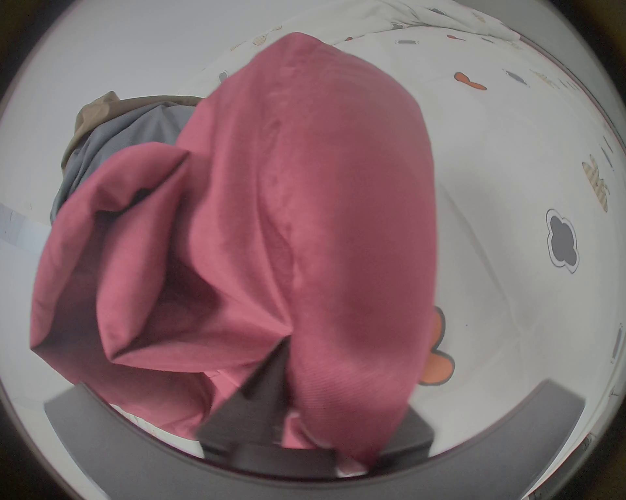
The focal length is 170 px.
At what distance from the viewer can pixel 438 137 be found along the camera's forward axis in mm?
97

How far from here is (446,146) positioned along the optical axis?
9.5cm
